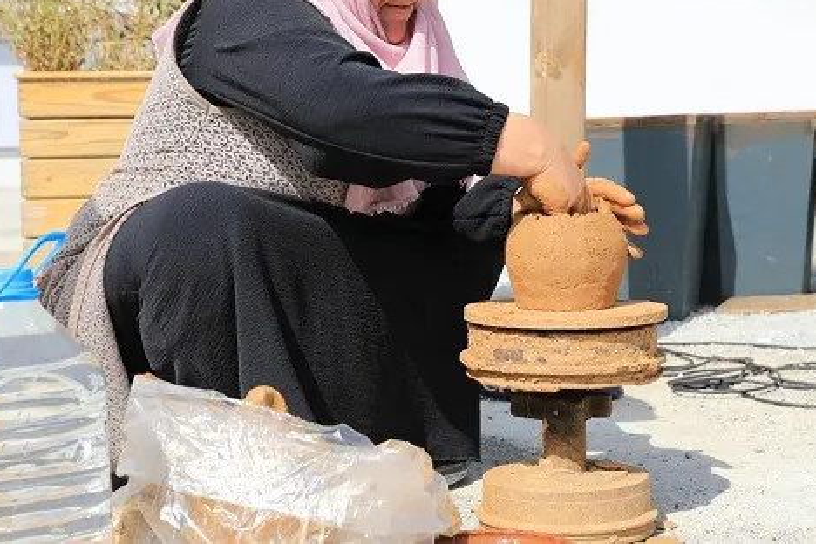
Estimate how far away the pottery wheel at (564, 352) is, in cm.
262.5
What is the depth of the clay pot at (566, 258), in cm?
272.1
